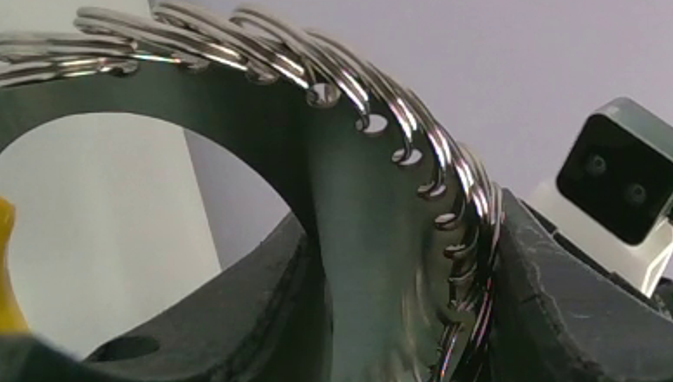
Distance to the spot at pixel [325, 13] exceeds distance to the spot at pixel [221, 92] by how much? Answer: ~76.6 centimetres
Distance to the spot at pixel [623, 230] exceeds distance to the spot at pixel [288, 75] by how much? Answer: ~16.8 centimetres
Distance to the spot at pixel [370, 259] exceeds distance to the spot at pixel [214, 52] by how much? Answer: ~2.3 centimetres
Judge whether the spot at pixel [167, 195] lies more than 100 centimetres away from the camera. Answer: no
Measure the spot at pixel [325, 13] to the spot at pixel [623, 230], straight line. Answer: ~65.1 centimetres
